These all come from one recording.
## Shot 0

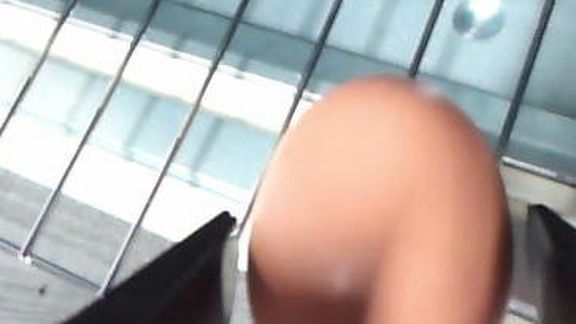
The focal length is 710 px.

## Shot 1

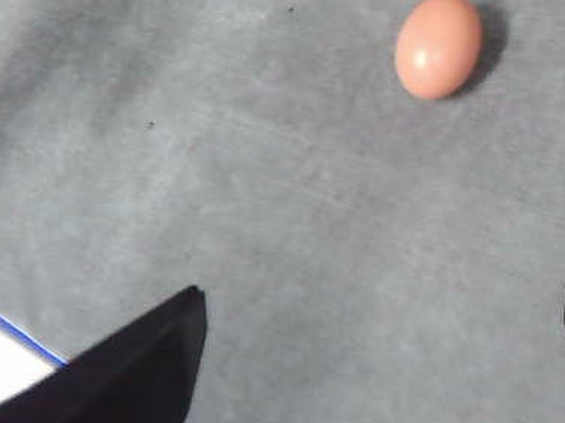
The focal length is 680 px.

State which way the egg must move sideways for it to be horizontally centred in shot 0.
left
